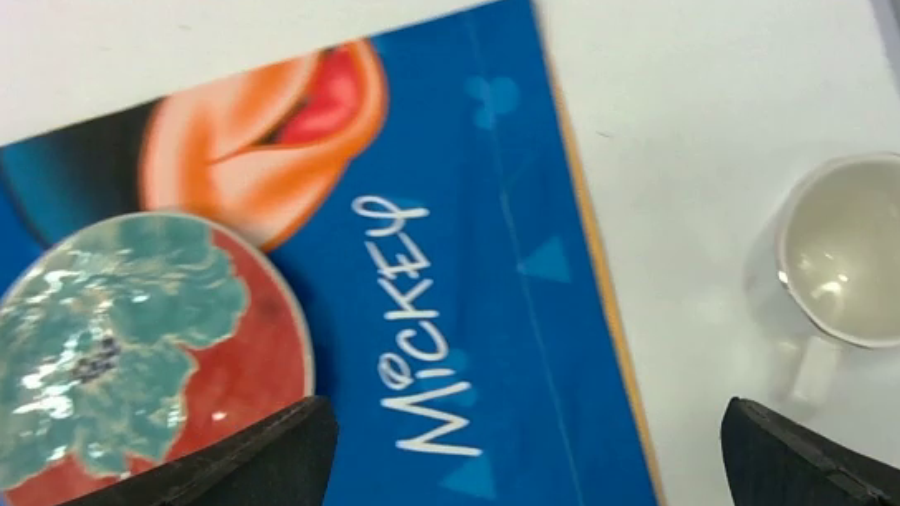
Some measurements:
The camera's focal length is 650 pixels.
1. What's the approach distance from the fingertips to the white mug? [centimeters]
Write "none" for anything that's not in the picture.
14.5 centimetres.
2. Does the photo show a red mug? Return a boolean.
False
